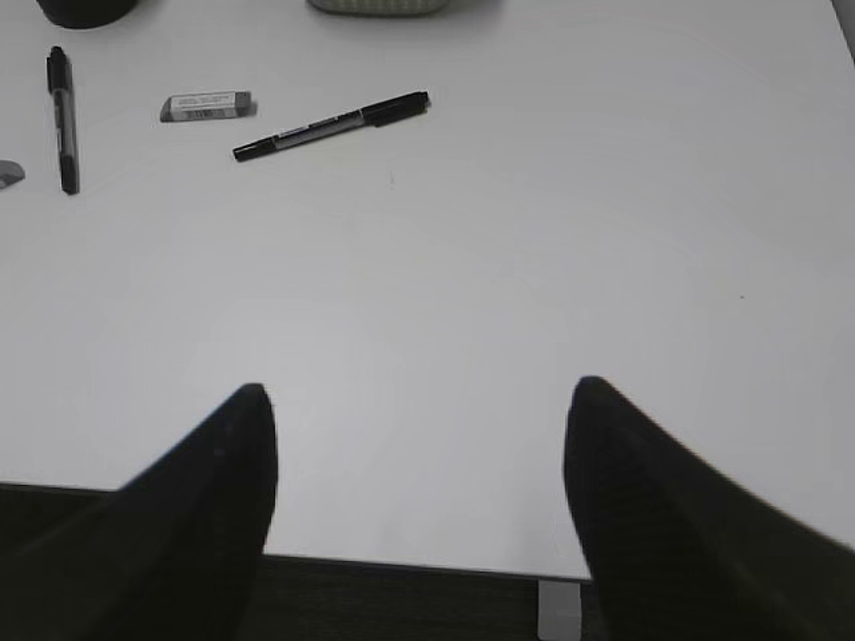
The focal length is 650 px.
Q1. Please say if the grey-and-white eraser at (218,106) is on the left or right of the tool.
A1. left

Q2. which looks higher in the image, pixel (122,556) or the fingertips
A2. In the image, the fingertips appear higher than pixel (122,556).

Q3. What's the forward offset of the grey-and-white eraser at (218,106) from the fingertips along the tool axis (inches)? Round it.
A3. About 15 inches, forward only.

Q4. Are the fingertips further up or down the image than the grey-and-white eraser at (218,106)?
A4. The fingertips are further down in the image.

